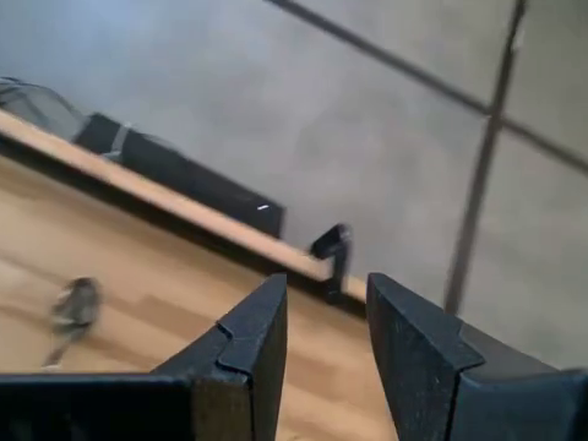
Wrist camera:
Question: Can you estimate how far the spot at (275, 196) is from the spot at (275, 21) (meters)?
Answer: 0.80 metres

Question: Could you estimate how far the spot at (183, 54) is from the camera (meters)?
Answer: 1.53 metres

Question: I need to know if the spot at (275, 196) is closer than 2.9 metres to the camera.
Answer: Yes

Question: Report the depth value at the spot at (508, 270). I need it in meters.
Answer: 1.62 metres

